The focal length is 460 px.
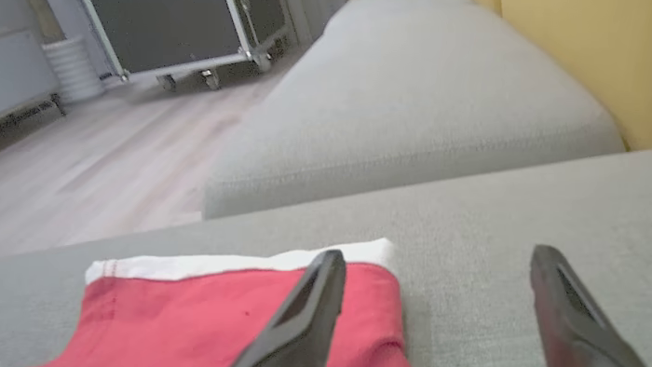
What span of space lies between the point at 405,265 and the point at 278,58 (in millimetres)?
3121

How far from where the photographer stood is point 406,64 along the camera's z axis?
31.84 inches

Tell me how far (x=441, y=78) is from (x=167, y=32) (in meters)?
2.262

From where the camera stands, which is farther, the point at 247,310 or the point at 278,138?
the point at 278,138

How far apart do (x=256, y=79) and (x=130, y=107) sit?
0.690m

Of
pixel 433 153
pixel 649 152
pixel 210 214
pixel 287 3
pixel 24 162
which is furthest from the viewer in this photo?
pixel 287 3

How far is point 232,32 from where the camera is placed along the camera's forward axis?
2.596 meters

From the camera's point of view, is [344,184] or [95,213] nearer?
[344,184]

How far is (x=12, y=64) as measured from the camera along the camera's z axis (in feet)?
8.908

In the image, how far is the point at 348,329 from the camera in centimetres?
19.6

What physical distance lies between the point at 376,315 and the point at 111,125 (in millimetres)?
2614

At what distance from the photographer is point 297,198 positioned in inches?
23.08

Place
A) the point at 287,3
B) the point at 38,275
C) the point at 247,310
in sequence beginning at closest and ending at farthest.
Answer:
1. the point at 247,310
2. the point at 38,275
3. the point at 287,3

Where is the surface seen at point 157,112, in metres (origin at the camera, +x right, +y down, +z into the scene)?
(-0.817, -0.348, 2.578)

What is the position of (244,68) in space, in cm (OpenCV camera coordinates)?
(-46.4, -68.0, 299.4)

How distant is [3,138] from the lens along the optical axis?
2.871 meters

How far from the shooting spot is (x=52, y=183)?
1944mm

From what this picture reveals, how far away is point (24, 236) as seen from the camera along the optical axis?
5.072 ft

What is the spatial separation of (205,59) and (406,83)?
2.164 metres

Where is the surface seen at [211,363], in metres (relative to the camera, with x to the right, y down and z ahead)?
(-0.047, 0.075, 0.200)

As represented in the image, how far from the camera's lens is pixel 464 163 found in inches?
21.05

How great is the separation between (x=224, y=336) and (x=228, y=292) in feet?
0.104

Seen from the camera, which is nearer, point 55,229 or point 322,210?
point 322,210
